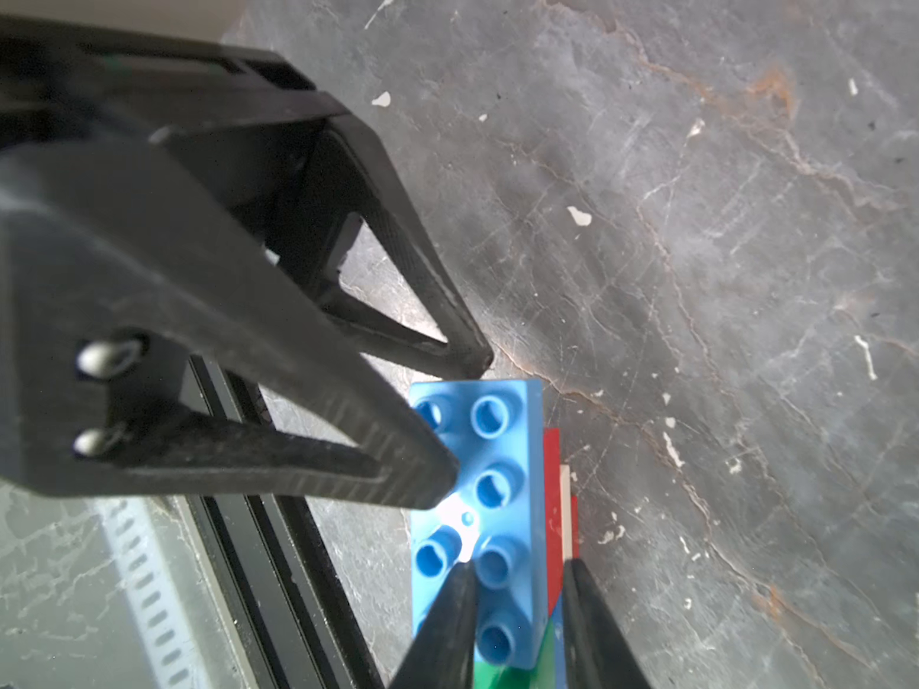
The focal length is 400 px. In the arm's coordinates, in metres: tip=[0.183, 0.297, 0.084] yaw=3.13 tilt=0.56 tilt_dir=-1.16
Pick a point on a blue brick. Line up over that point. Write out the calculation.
Blue brick: at (484, 526)
Going straight down, the gripper lands at: (521, 580)
Error right in the image ≈ -0.009 m
Error up in the image ≈ 0.012 m
Image right, in the arm's axes = (cos(yaw), sin(yaw)) = (cos(3.13), sin(3.13)) = (-1.000, 0.012)
Image up, in the arm's axes = (-sin(yaw), cos(yaw)) = (-0.012, -1.000)
Move = error right * image right + error up * image up = -0.009 * (-1.000, 0.012) + 0.012 * (-0.012, -1.000) = (0.009, -0.012) m
Target = tip + move = (0.183, 0.297) + (0.009, -0.012) = (0.192, 0.285) m
Distance to move = sqrt(0.009^2 + (-0.012)^2) = 0.015 m
Lined up already (within 0.02 m)? 0.015 < 0.02, so yes
